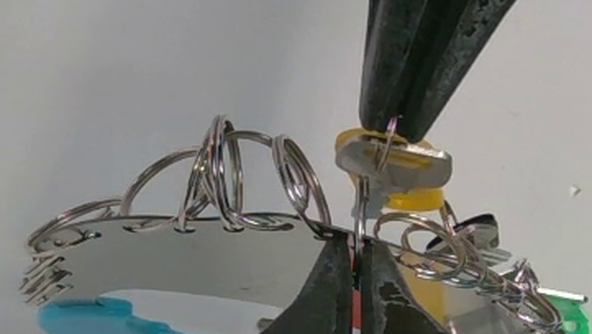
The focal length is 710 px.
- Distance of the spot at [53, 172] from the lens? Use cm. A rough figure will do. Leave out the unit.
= 38
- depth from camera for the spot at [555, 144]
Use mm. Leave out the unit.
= 313
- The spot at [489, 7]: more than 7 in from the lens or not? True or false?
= false
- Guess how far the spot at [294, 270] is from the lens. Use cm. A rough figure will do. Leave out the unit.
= 17
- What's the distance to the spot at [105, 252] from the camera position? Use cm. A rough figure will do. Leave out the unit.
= 17
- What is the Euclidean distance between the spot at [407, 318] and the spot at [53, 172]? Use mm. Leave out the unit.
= 313
